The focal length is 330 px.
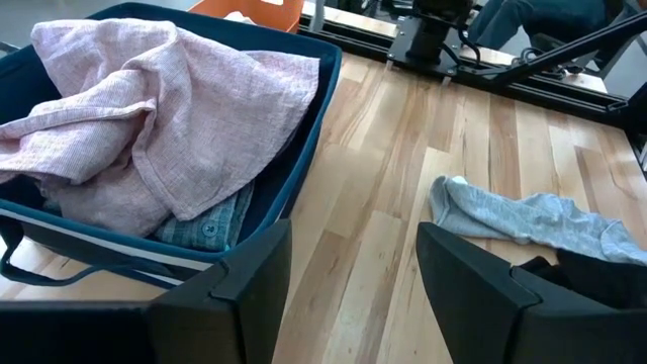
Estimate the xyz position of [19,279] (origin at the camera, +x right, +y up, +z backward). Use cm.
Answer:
(-19.8, -6.1, -21.0)

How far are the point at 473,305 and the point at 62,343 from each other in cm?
7.3

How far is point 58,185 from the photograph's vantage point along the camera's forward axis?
240 mm

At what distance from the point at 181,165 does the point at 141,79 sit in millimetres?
79

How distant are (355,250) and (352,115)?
23.5cm

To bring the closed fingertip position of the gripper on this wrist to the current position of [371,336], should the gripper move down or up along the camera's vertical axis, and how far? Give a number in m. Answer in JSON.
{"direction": "down", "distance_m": 0.117}

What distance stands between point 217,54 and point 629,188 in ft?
1.896

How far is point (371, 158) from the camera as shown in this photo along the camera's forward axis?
1.468ft

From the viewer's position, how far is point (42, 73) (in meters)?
0.311

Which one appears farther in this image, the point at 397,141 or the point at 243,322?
the point at 397,141

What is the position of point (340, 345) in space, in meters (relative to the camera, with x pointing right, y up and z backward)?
(0.013, -0.140, -0.285)

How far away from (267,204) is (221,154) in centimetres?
7.8

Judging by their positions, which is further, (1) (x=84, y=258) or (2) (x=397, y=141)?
(2) (x=397, y=141)

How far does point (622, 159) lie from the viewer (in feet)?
1.661

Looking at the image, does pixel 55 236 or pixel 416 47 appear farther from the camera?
pixel 416 47

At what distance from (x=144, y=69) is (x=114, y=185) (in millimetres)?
100

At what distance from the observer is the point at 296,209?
37.7 centimetres

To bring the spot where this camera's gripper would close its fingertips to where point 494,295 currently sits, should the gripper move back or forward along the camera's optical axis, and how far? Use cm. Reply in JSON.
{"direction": "back", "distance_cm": 4.5}

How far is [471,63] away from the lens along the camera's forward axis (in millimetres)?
615

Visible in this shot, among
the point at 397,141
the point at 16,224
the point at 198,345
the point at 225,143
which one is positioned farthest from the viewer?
the point at 397,141

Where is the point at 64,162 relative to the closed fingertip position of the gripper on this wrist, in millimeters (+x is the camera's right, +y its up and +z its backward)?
(-179, 34, -100)

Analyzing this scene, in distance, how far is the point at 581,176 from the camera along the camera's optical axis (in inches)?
18.53

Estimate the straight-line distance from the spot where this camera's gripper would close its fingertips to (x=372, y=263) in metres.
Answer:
0.244

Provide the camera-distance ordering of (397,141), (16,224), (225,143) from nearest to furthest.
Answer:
(16,224) < (225,143) < (397,141)

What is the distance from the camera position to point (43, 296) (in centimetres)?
28.5

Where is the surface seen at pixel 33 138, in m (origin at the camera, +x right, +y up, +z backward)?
(-0.196, 0.031, -0.217)

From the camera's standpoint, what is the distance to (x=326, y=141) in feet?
1.514
